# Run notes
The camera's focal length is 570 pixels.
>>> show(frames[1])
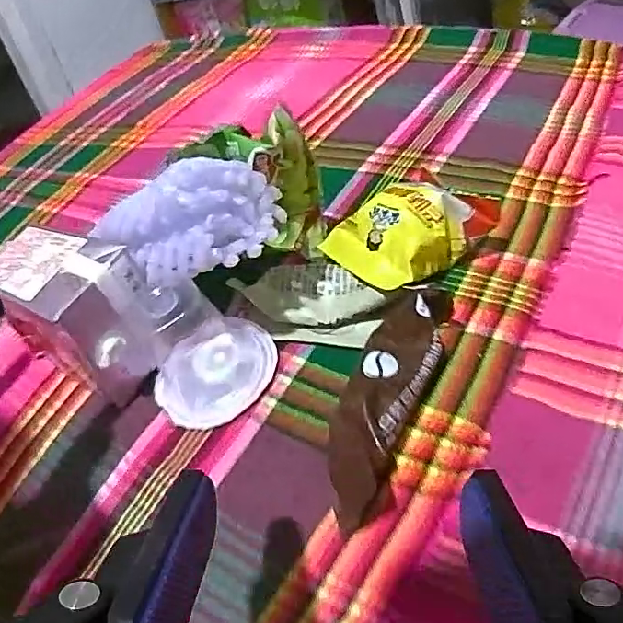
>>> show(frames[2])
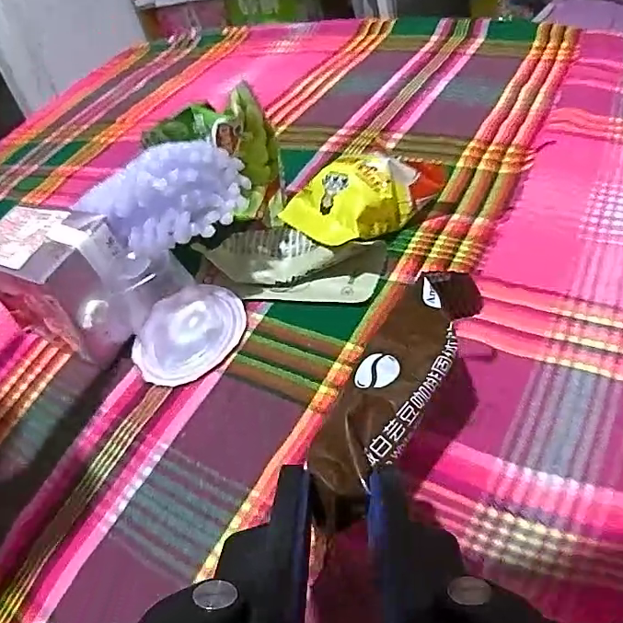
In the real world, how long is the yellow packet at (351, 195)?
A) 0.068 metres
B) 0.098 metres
A
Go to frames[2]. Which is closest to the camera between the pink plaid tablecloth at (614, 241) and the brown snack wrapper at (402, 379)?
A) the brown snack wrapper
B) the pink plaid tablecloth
A
